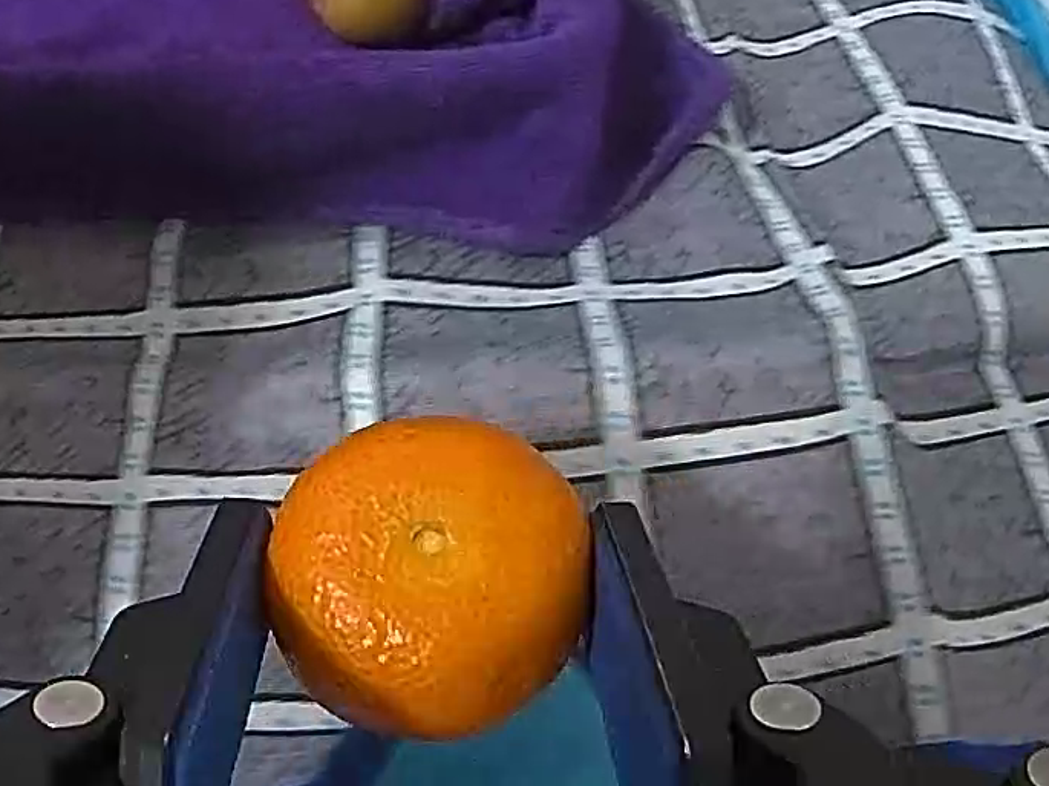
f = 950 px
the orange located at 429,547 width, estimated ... 0.037 m.
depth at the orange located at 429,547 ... 0.100 m.
